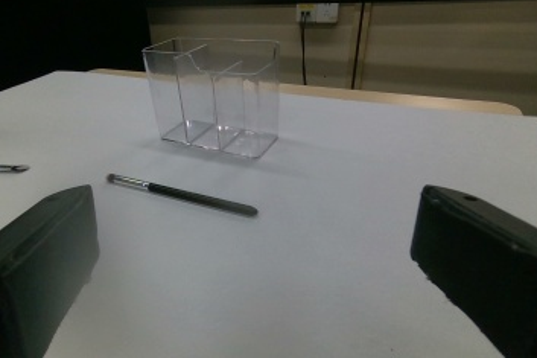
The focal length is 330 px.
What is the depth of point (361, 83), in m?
1.475
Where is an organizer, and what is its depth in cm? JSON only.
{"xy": [210, 75], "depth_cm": 30.0}
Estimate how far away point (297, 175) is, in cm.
29.9
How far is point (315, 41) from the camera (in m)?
1.462
